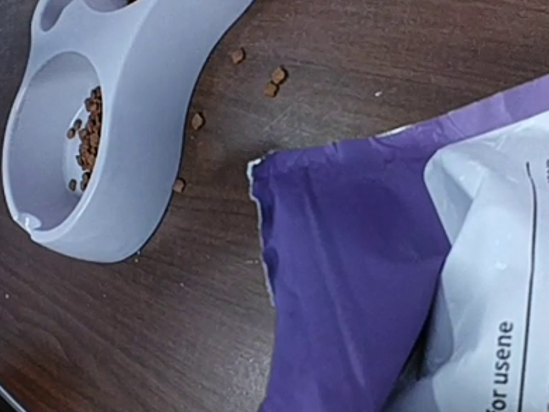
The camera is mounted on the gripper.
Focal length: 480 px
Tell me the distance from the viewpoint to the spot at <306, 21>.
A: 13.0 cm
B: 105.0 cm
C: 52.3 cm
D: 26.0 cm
D

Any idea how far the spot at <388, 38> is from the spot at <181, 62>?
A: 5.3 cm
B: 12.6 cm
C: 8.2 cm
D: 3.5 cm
B

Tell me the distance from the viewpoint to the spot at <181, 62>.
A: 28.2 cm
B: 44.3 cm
A

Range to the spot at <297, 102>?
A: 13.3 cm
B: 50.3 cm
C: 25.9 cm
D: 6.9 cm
C

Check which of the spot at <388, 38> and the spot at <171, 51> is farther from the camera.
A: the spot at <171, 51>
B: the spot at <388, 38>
A

